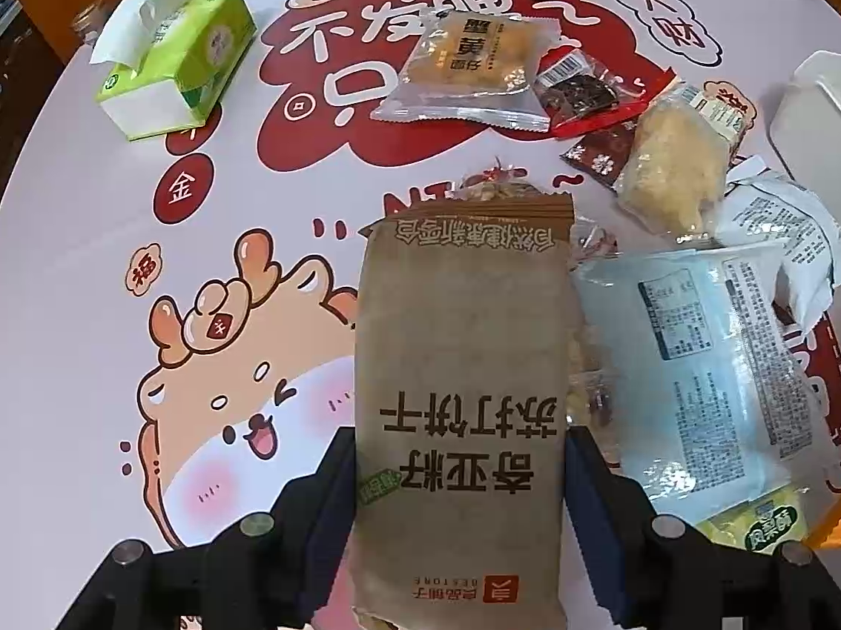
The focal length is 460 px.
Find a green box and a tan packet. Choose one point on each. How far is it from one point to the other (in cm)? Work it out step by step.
Green box: at (197, 47), depth ≈ 26.1 cm
Tan packet: at (465, 287), depth ≈ 12.1 cm
Gap across the image ≈ 28.5 cm
Depth gap = 26.1 - 12.1 = 14.0 cm
Distance = √(gap across the image² + depth gap²) = √(28.5² + 14.0²) = 31.8 cm
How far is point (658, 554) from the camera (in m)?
0.07
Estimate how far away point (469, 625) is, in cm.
10.3
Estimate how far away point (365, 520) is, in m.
0.11
